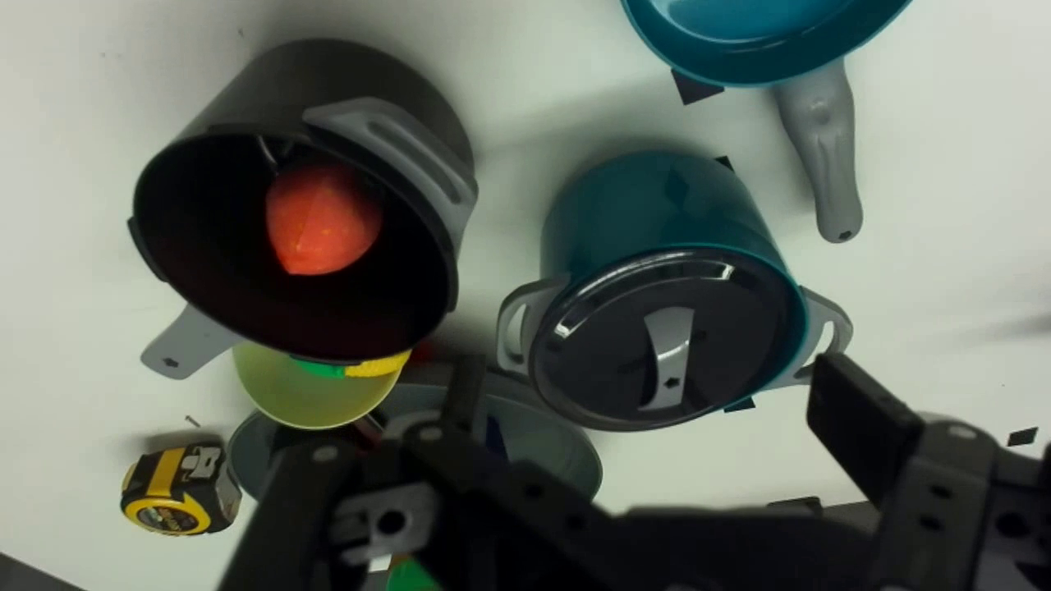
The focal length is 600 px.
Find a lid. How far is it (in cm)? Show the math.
Pixel: (666, 339)
Edge pixels: (533, 378), (797, 298)
Span in the image = √((797 − 533)² + (378 − 298)²) = 276 px
Physical span ≈ 11.0 cm
Distance from the camera = focal length × physical span ÷ span in the image = 600 × 11.0 ÷ 276 = 23.9 cm
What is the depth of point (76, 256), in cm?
32.9
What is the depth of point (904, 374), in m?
0.399
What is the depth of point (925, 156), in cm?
28.4
